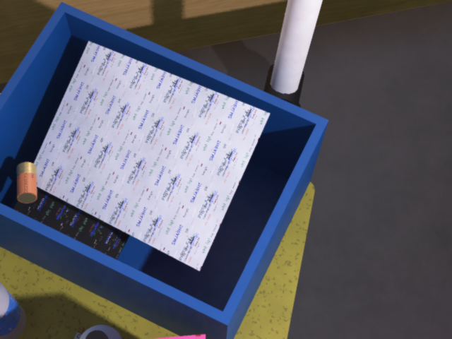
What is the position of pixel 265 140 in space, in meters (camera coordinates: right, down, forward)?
(0.057, -0.042, 1.250)

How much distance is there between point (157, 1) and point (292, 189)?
67.5cm

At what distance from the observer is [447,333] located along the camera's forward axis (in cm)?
125.7

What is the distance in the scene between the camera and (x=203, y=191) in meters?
1.078

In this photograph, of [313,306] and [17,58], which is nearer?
[313,306]

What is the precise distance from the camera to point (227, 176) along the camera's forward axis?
1.068 metres

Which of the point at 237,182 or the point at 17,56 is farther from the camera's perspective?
the point at 17,56

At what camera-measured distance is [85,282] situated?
1222 millimetres

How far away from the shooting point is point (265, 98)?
45.10 inches

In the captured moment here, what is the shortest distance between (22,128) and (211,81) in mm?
279

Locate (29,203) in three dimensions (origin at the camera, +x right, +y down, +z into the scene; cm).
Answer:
(-26.3, 4.5, 116.5)

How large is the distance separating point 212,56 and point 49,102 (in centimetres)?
28.9

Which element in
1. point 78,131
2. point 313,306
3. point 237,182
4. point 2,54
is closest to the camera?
point 237,182

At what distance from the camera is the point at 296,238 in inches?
51.36

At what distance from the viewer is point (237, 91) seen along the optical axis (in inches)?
45.51

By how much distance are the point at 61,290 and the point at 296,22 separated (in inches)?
20.54

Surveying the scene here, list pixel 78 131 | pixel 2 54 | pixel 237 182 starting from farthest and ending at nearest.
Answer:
pixel 2 54 → pixel 78 131 → pixel 237 182

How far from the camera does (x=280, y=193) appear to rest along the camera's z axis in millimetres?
1328

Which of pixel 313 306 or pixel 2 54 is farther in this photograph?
pixel 2 54

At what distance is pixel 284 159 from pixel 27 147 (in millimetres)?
377

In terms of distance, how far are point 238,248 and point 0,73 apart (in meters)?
0.731

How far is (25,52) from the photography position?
1.704 metres

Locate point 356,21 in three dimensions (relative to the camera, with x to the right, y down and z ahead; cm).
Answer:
(21.7, -24.6, 145.1)
